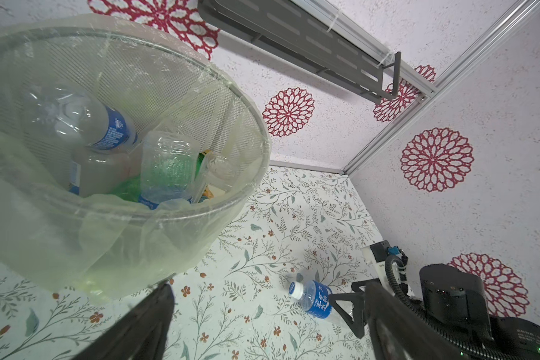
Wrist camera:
- forward distance from fingertips along the tool axis to the blue label located at 312,299 (centimeters): 21.0
- the blue label located at 312,299 left or right of hand: right
- Hand cam up/down from the gripper's centerline for the blue label located at 312,299: down
